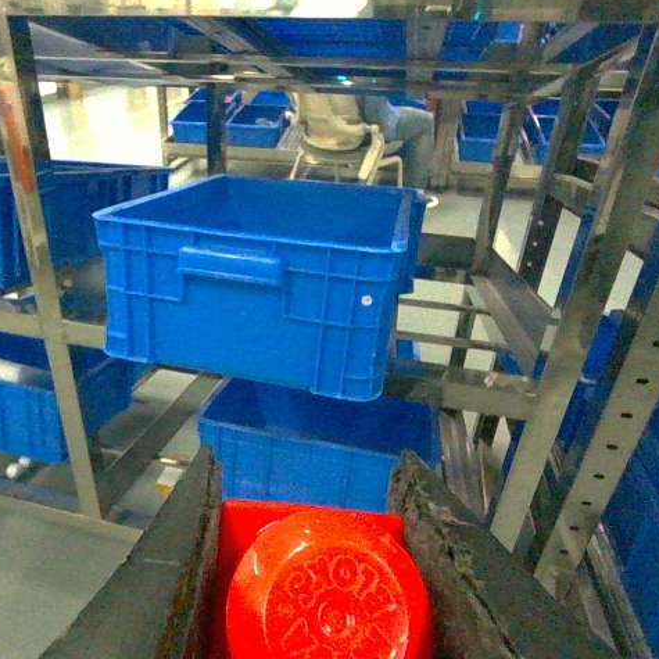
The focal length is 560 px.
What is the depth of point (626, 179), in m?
0.52
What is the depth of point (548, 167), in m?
1.08
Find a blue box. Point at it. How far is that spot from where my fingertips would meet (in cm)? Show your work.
Where the fingertips would meet: pixel (302, 465), depth ≈ 10.1 cm
Blue box: pixel (251, 278), depth ≈ 53.5 cm
Forward = object depth - fingertip depth = 53.5 - 10.1 = 43.4 cm
Right of the fingertips ≈ -1.0 cm
Down from the fingertips ≈ -8.2 cm
Total distance = √(forward² + right² + down²) = √(43.4² + (-1.0)² + (-8.2)²) = 44.2 cm
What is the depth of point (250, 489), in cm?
100.4
